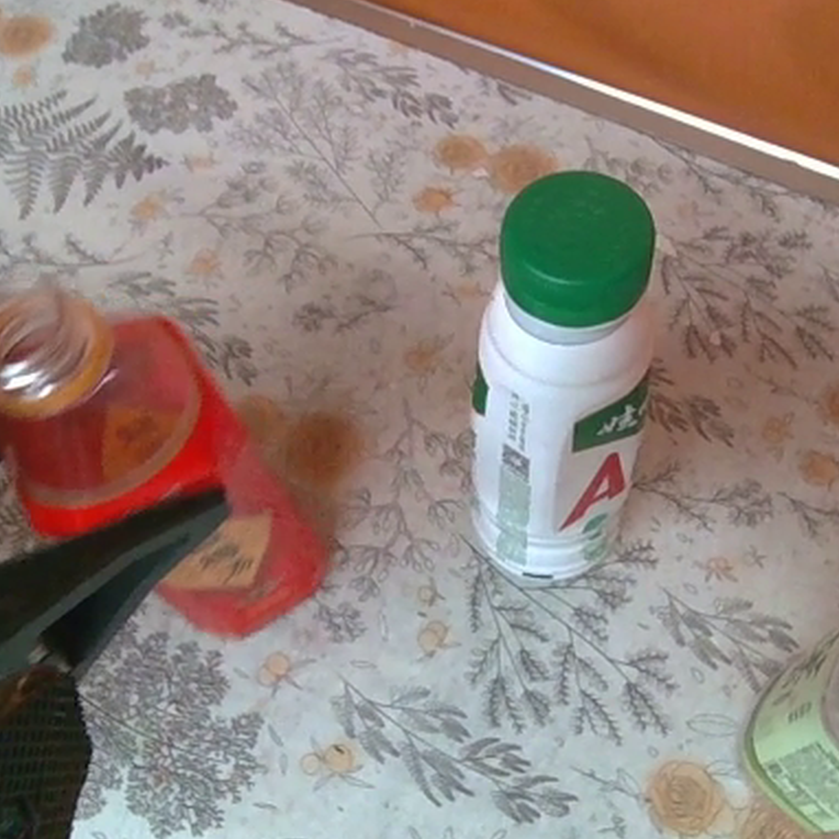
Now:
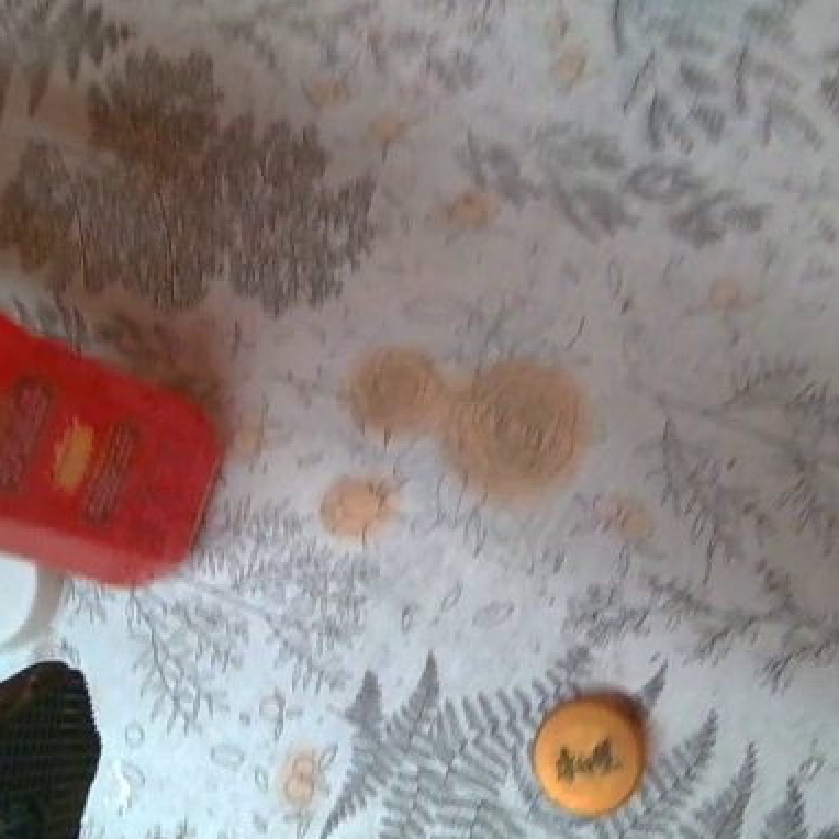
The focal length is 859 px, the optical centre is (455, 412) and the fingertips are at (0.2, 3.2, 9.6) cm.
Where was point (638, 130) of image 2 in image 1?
[481, 704]
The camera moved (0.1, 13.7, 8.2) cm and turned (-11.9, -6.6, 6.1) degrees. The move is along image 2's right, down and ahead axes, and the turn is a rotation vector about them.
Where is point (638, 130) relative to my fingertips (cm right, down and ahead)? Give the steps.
Match in image 1: (481, 704)
Lens distortion: small
Without the rotation = (481, 704) rotated by (11.9, 6.6, -6.1) degrees = (598, 509)
Disparity in y = 509 - 130 = 379 px
Pixels from centre = 509 - 412 = 97 px
Depth = (focal length · move down - pixels from centre · move ahead) / disparity = (859 · 13.7 - 97 · 8.2) / 379 = (11768.3 - 795.4) / 379 = 10972.9 / 379 = 29.0 cm
Right of the camera = (x - centre x) · depth / focal length = (638 - 455) · 29.0 / 859 = 6.2 cm
Down from the camera = (y - centre y) · depth / focal length = (130 - 412) · 29.0 / 859 = -9.5 cm
From the fingertips = (right, down, depth) - fingertips = (6.2, -9.5, 29.0) - (0.2, 3.2, 9.6) = (6.0, -12.7, 19.4) cm
Between the fingers? no
